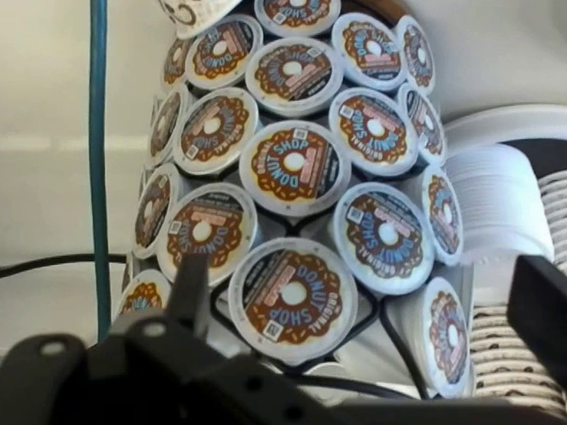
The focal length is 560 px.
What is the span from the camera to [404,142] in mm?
285

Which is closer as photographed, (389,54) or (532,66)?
(389,54)

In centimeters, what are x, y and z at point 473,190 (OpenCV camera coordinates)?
(14.1, -1.6, 42.9)

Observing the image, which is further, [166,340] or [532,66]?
[532,66]

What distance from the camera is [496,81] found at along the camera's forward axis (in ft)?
1.42

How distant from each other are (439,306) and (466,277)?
0.120ft

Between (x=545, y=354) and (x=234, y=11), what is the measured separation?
263mm

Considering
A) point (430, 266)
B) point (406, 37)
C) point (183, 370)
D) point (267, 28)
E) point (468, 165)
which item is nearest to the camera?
point (183, 370)

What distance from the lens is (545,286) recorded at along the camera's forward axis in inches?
5.70

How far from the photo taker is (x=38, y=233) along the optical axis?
0.61 meters

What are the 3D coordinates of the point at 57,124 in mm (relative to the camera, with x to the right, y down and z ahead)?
(-195, -76, 477)

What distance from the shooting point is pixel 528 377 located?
433 mm

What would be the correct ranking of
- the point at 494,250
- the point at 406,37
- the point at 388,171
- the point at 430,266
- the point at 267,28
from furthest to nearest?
the point at 494,250 → the point at 406,37 → the point at 267,28 → the point at 388,171 → the point at 430,266

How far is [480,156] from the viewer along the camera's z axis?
1.465 feet

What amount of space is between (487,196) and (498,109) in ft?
0.24

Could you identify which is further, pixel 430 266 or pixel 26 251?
pixel 26 251

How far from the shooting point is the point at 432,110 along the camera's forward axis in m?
0.33

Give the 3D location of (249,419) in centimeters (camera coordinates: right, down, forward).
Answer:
(-0.5, 3.1, 8.3)

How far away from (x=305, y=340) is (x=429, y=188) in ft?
0.34

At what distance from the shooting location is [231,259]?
234 millimetres

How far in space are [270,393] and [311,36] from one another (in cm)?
25.3

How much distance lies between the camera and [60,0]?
0.38 meters

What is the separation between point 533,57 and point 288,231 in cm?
27.2
